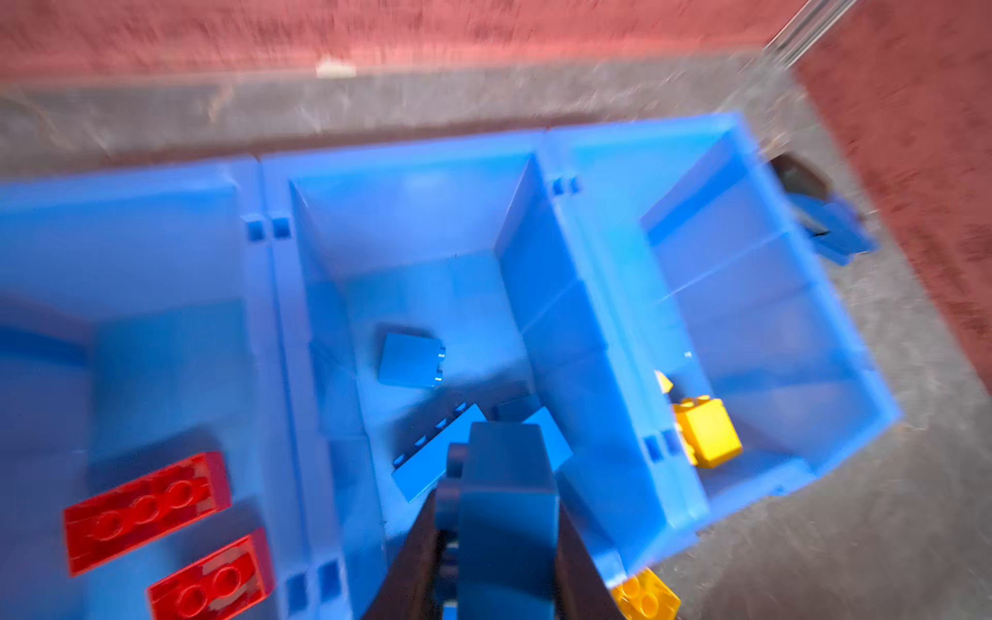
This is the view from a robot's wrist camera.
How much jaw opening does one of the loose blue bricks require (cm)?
4.2
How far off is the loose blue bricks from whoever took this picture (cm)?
24.1
